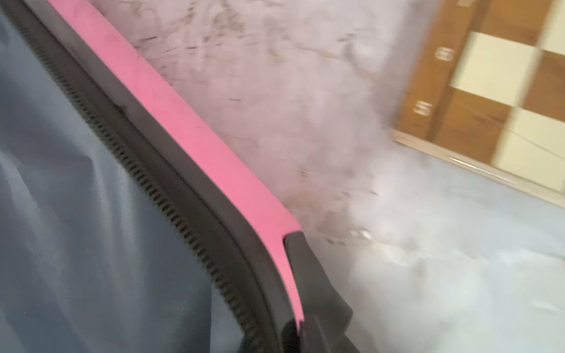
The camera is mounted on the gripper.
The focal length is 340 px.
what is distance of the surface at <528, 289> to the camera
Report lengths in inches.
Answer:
6.3 inches
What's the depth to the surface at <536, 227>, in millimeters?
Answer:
159 millimeters
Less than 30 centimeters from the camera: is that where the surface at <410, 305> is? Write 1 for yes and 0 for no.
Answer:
1
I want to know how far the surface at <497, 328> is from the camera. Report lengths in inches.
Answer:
6.4 inches
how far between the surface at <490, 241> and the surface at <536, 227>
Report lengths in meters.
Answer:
0.021 meters
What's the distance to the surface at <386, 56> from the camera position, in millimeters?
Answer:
189 millimeters
